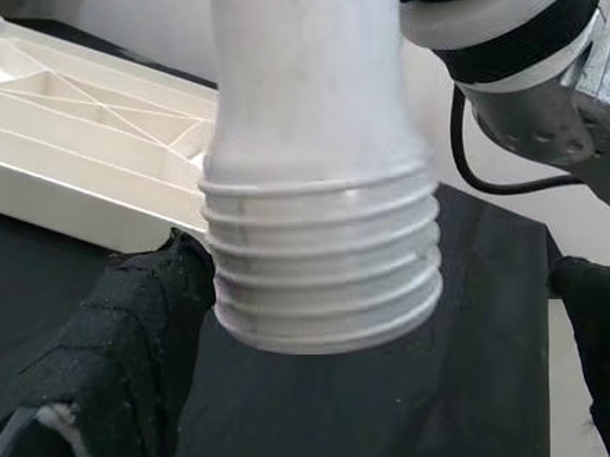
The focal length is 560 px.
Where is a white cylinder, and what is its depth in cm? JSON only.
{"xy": [320, 184], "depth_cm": 9.0}
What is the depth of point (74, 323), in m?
0.07
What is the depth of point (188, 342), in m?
0.09
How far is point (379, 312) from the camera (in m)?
0.10
